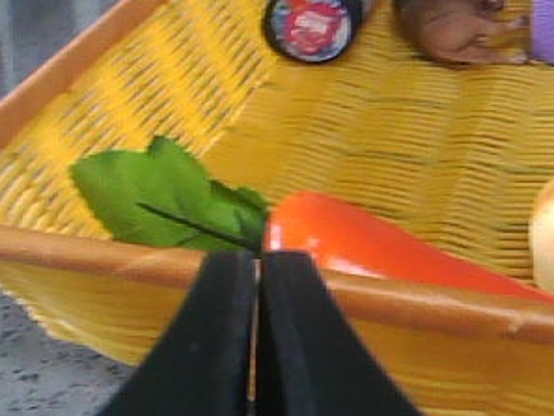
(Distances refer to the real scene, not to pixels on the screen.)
distance the spot at 40,364 to the spot at 508,172:
20.0 centimeters
viewer distance to the spot at 508,172:
38.4 centimeters
more remote of the spot at 478,409 and the spot at 40,364:
the spot at 40,364
